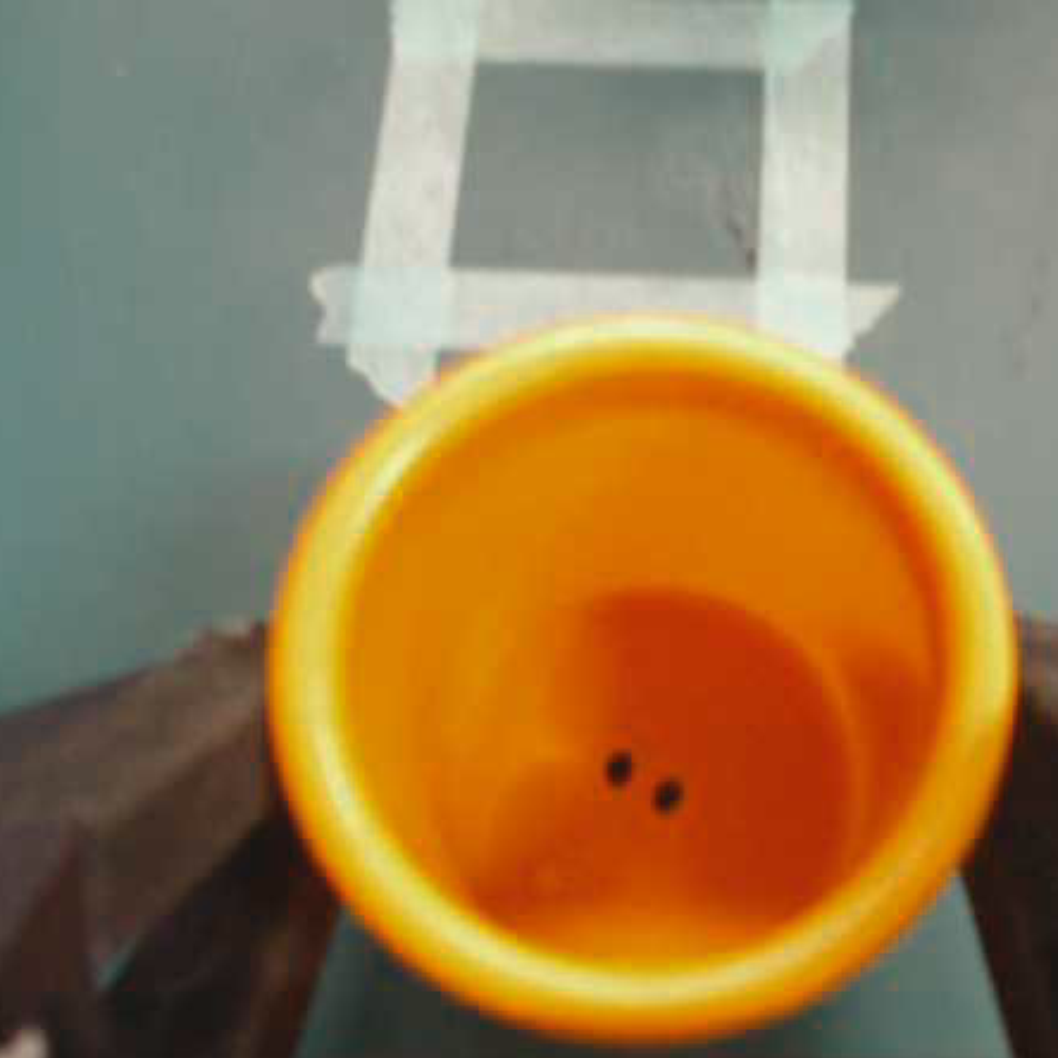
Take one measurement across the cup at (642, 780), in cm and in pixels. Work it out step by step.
Actual size ≈ 5.7 cm
Edges: (642, 318), (642, 1040)
Size in pixels = 1040 - 318 = 722 px
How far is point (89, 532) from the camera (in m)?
0.17
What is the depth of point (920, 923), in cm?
15.3
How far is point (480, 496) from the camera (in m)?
0.13
